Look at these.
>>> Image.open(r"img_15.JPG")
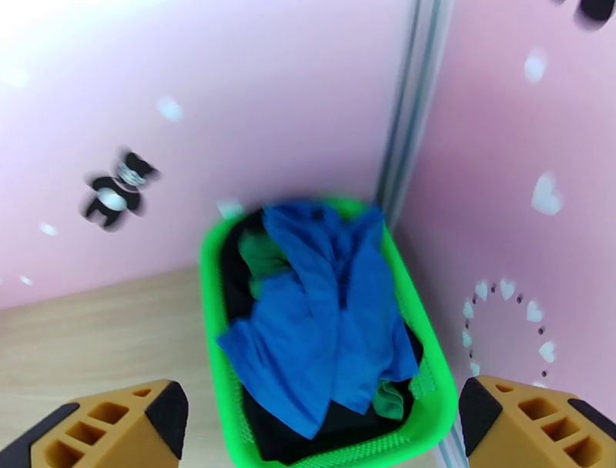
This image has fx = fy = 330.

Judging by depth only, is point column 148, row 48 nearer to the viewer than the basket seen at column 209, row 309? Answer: Yes
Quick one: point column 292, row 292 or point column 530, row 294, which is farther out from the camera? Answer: Point column 292, row 292
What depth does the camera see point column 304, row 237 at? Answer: ~15.9 inches
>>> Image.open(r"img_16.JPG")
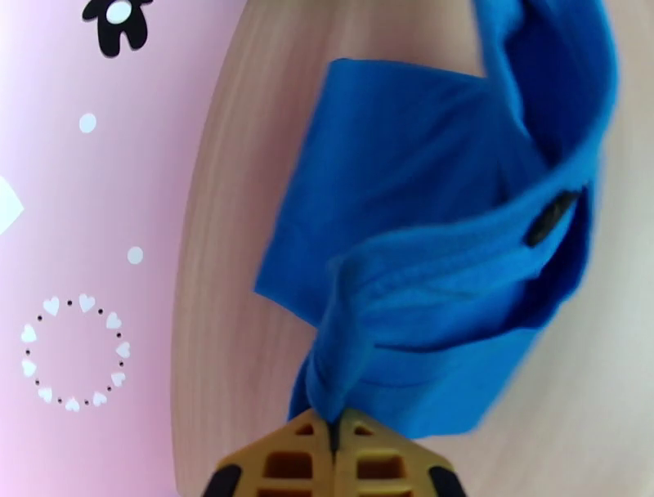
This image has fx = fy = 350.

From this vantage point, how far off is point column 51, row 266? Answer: ~10.9 inches
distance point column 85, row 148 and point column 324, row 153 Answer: ~10.4 inches
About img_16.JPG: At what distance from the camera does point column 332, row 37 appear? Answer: ~11.6 inches
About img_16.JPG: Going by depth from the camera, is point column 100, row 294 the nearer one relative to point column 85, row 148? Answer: No
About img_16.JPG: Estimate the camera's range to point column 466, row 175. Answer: ~8.4 inches
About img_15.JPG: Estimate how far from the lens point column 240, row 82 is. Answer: ~12.6 inches
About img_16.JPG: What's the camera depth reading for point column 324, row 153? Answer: ~10.8 inches
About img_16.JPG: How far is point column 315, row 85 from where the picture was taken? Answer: ~12.0 inches
